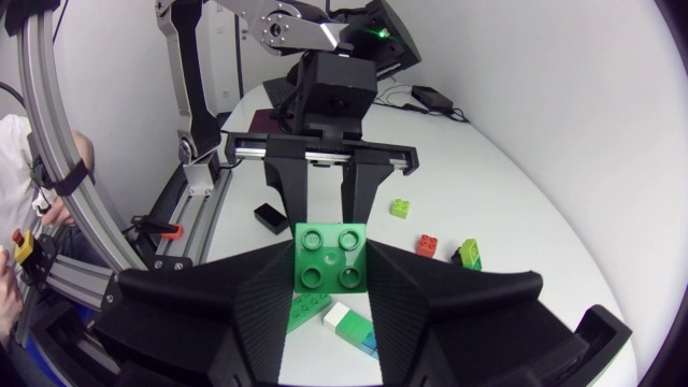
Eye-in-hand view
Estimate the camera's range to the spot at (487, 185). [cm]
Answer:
57 centimeters.
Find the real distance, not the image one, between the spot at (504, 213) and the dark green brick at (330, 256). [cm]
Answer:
56 centimeters.
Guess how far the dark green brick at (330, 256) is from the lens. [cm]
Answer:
10 centimeters.
